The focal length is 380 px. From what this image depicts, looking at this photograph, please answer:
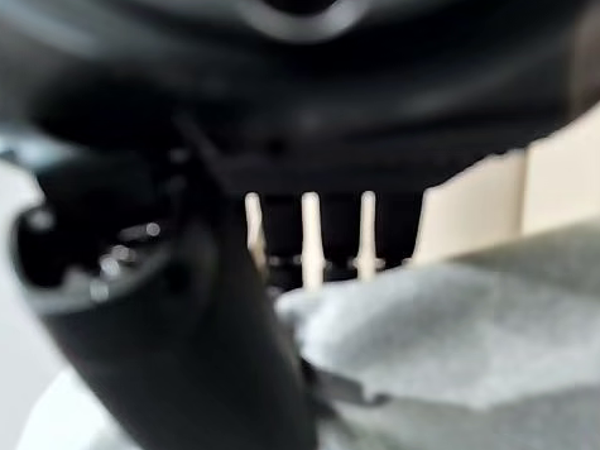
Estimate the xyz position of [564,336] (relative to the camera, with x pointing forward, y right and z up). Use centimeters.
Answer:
(10.8, 8.0, -3.4)

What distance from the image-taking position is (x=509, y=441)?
0.333ft

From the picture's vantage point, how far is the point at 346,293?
5.12 inches

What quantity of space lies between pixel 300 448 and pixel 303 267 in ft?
0.247

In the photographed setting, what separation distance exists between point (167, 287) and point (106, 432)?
12.6 centimetres

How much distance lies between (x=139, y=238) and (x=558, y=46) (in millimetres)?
67

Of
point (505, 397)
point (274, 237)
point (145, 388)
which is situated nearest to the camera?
point (145, 388)

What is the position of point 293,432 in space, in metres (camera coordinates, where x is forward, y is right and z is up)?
(0.092, -0.002, -0.052)

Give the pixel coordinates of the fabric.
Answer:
(459, 329)

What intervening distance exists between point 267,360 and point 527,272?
0.091m

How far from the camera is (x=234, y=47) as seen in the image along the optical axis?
4.9 cm

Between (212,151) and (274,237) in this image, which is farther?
(274,237)

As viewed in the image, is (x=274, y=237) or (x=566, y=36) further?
(x=274, y=237)

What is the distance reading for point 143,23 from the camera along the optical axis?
0.156 feet

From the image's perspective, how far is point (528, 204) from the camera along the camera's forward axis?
53.2 cm

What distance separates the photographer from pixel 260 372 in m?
0.079

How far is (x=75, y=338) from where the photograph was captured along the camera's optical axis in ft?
0.203

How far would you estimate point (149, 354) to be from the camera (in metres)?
0.065
